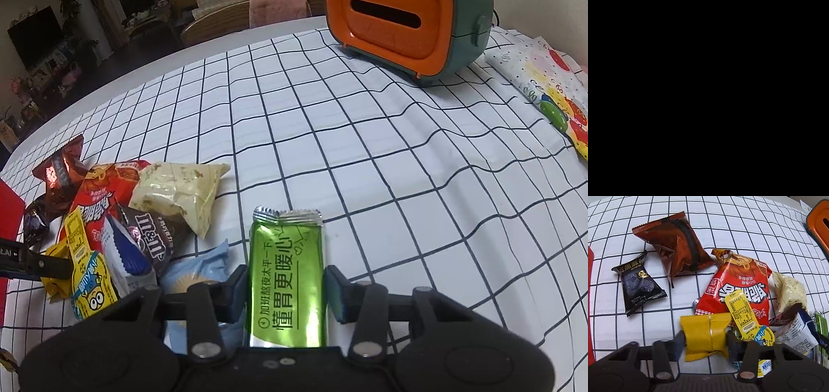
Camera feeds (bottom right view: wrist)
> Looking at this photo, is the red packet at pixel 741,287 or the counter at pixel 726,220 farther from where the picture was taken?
counter
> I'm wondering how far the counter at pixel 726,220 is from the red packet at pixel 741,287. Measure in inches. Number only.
6.3
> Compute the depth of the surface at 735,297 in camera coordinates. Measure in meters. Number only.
0.161
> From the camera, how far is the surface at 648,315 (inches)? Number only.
6.5
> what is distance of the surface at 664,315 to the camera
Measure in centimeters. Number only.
17.0
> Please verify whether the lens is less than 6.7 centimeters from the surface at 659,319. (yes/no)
No
